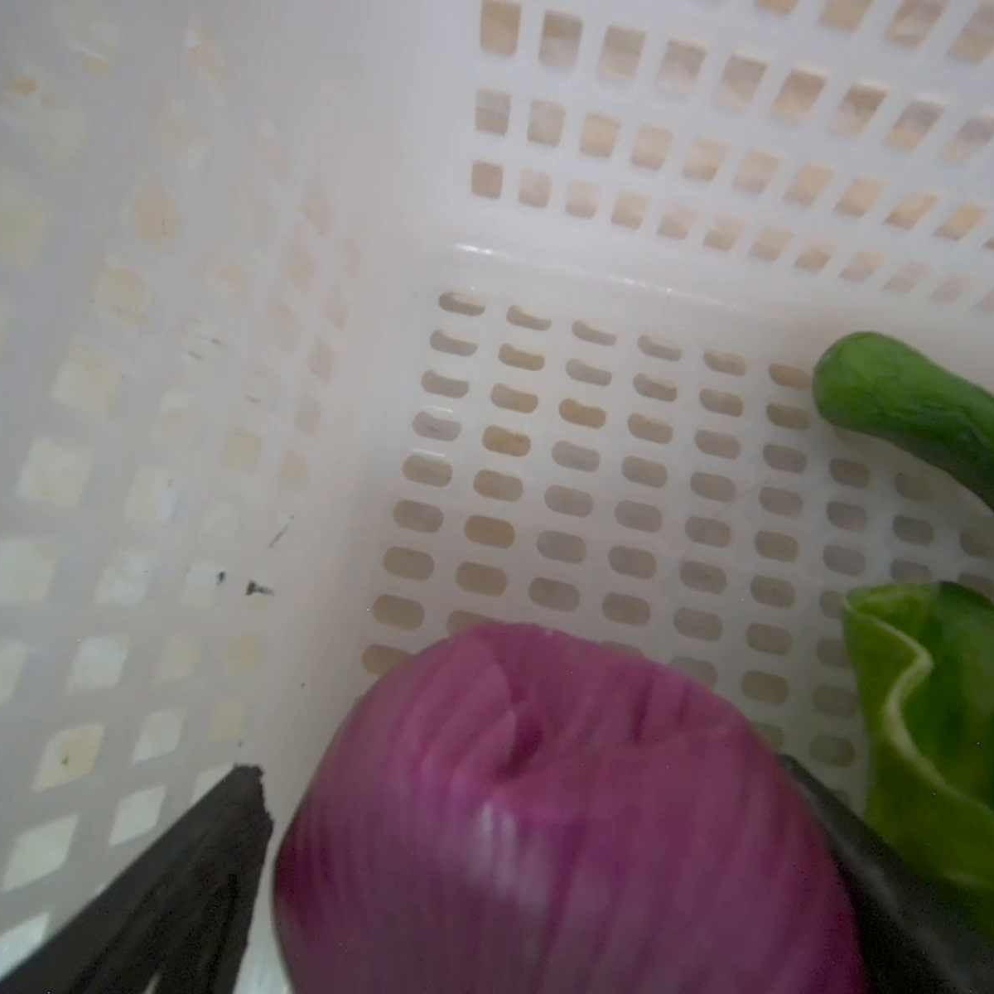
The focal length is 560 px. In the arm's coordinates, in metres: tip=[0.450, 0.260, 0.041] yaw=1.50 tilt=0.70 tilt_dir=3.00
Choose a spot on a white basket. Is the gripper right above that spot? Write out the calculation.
White basket: pixel (469, 274)
Where the gripper would land: (503, 789)
Error right in the image ≈ -0.006 m
Error up in the image ≈ 0.104 m
Image right, in the arm's axes = (cos(yaw), sin(yaw)) = (cos(1.50), sin(1.50)) = (0.071, 0.997)
Image up, in the arm's axes = (-sin(yaw), cos(yaw)) = (-0.997, 0.071)
Move = error right × image right + error up × image up = -0.006 × (0.071, 0.997) + 0.104 × (-0.997, 0.071) = (-0.104, 0.001) m
Goal = tip + move = (0.450, 0.260) + (-0.104, 0.001) = (0.346, 0.261) m
Length of the move = √((-0.104)² + 0.001²) = 0.104 m
Lined up (within 0.02 m)? 0.104 ≥ 0.02, so no
